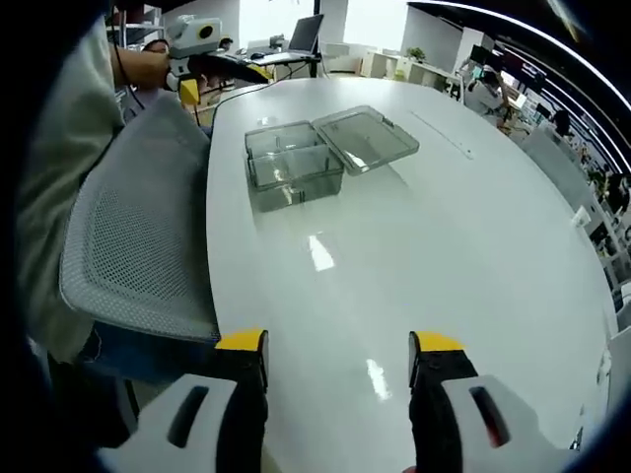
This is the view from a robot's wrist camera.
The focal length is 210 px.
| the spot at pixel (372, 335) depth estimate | 186 mm. |
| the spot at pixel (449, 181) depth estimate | 338 mm. |
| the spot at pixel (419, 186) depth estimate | 317 mm. |
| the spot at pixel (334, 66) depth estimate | 3417 mm. |
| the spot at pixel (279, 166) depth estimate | 264 mm. |
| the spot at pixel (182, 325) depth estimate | 141 mm. |
